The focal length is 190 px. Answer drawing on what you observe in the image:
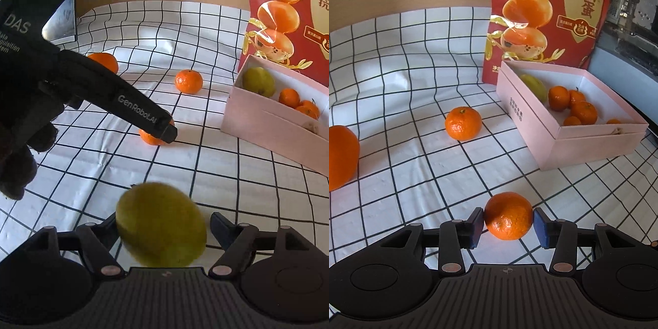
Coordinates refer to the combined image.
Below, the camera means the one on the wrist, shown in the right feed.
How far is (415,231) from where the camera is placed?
8.3 centimetres

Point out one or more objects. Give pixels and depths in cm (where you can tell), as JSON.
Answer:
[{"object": "red printed carton", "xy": [545, 33], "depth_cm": 27.6}, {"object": "loose mandarin", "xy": [464, 123], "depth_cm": 22.1}, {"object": "green fruit", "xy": [532, 86]}, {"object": "large orange", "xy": [332, 158]}, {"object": "pink box", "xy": [594, 142], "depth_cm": 20.9}]

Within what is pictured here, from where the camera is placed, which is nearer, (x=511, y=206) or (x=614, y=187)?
(x=511, y=206)

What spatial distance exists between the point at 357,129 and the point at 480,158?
20.6 cm

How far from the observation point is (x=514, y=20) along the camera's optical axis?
0.261 meters

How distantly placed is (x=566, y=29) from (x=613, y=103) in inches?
6.67

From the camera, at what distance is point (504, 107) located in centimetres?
31.1

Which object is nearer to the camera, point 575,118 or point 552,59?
point 575,118

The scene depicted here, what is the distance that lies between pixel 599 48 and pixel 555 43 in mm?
164

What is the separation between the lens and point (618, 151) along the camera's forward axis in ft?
0.816

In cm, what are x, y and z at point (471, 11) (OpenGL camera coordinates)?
(-4.9, 29.8, -28.0)

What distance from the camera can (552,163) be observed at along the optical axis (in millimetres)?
219

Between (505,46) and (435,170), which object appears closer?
(435,170)

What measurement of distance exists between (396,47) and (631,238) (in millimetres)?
400

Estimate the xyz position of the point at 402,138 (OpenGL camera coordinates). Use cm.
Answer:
(-12.6, 3.7, -24.1)

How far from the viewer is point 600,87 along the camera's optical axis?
0.316 m

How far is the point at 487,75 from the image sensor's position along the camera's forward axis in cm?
35.1

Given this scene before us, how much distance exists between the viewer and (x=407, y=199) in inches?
7.20
